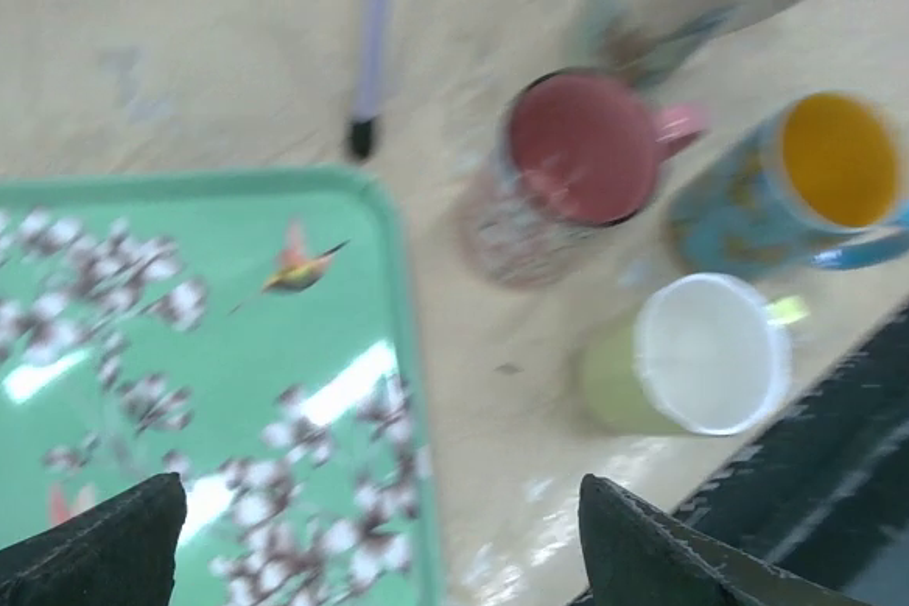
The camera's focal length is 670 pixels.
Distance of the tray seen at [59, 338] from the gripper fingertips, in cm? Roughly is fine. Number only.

32

